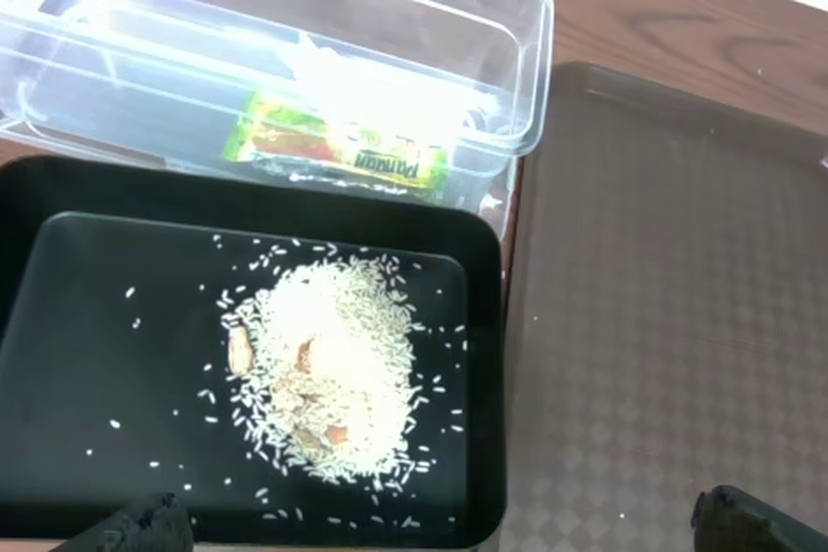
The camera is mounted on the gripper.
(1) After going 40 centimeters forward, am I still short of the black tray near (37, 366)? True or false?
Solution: false
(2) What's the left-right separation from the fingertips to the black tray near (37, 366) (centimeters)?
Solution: 20.6 centimeters left
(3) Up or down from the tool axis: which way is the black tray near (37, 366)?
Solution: down
